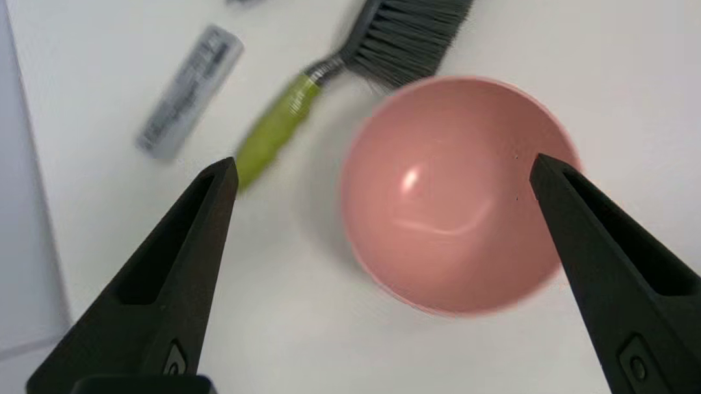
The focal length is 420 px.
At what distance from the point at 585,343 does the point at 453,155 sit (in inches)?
6.57

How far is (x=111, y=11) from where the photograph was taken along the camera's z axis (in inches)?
15.50

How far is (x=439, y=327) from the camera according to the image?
0.318 metres

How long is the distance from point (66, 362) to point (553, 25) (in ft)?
1.223

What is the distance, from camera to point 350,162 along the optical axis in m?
0.281

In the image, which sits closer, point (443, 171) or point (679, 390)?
point (679, 390)

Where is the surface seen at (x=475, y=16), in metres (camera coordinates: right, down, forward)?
(0.103, -0.149, 0.340)

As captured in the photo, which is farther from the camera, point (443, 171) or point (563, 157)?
point (443, 171)

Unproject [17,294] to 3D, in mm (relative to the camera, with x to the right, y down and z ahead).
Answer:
(-275, 81, 349)

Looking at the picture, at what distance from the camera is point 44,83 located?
1.303ft

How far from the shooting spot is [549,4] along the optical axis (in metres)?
0.332

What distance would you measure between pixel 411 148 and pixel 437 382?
0.579 ft

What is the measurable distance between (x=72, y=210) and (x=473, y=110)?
354 mm

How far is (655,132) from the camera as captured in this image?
30.9cm

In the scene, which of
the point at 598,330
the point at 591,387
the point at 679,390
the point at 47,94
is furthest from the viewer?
the point at 47,94

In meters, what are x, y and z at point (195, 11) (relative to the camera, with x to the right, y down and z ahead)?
(-0.141, -0.169, 0.380)

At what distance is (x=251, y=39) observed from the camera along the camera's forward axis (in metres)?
0.367

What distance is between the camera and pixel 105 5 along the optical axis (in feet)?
1.297

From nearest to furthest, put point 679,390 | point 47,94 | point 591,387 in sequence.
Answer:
point 679,390 < point 591,387 < point 47,94

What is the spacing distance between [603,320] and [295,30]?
337mm

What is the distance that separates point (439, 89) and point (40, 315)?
1.232 ft

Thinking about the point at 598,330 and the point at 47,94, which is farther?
the point at 47,94

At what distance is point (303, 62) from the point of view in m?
0.358
